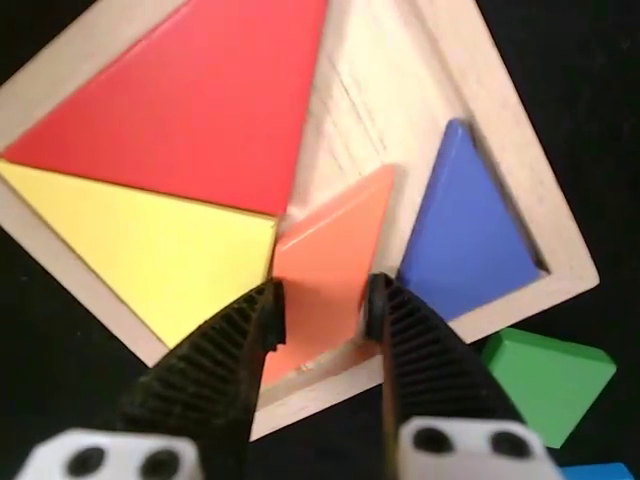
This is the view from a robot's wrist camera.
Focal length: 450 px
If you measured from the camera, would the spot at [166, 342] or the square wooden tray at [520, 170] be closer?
square wooden tray at [520, 170]
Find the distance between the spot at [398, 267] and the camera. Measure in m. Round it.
0.12
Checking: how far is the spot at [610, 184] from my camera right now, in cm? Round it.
11
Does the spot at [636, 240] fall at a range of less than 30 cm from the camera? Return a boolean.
True
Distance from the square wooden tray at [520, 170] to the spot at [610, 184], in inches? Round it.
1
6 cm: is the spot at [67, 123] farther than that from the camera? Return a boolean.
True
